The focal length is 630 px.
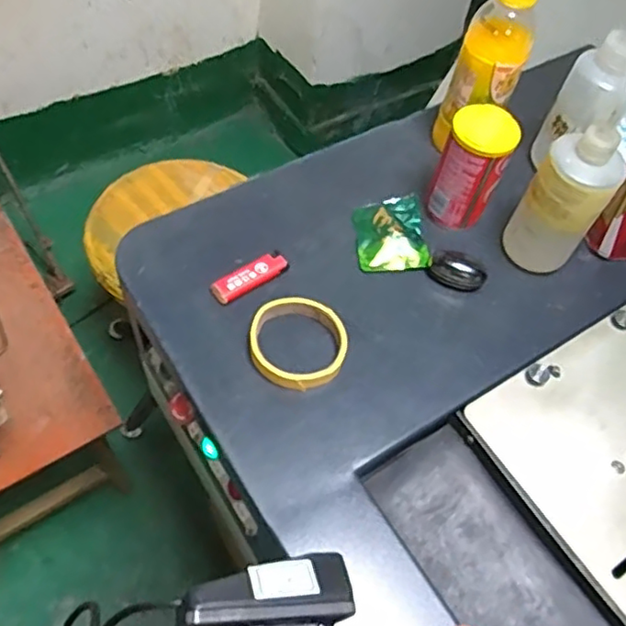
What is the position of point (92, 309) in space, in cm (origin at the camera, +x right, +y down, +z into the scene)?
(-55.2, -0.8, 158.6)

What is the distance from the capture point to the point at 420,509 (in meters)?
0.560

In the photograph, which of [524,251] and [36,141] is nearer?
[524,251]

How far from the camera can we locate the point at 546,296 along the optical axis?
66.5cm

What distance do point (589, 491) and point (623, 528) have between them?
0.038 meters

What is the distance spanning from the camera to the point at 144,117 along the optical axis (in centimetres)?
177.7

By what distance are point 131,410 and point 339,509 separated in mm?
1015

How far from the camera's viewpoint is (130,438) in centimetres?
139.7

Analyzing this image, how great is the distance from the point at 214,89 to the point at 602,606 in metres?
1.679

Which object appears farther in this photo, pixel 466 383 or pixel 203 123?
pixel 203 123

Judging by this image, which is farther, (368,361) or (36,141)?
(36,141)

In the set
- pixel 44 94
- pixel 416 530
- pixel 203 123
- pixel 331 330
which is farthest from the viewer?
pixel 203 123

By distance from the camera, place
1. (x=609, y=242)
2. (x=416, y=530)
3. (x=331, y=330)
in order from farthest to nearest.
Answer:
(x=609, y=242) > (x=331, y=330) > (x=416, y=530)

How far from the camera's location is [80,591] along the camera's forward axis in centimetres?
122.8

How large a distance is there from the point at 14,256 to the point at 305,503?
745 mm

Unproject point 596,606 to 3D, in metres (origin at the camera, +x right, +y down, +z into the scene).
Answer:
(0.226, 0.234, 0.507)

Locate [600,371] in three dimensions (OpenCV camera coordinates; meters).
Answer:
(0.274, 0.055, 0.603)

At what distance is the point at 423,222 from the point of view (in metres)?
0.693

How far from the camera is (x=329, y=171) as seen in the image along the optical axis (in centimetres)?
71.7

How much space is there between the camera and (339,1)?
1.500 meters

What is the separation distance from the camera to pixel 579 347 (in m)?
0.620

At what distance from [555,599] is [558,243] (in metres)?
0.335

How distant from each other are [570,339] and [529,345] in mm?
43
